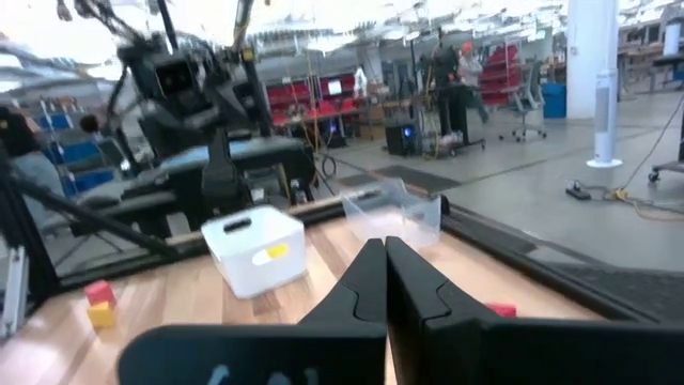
How distant is the surface at 574,27 from the surface at 370,201 (m)? Return JSON.
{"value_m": 5.61}

What is the depth value of the surface at 574,27 (m)? Return JSON.
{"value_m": 4.77}

camera to the surface at 370,201 longer than camera to the surface at 544,230? Return JSON.
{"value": false}

What's the camera's distance to the surface at 158,307 (m)? Return JSON.
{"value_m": 0.55}

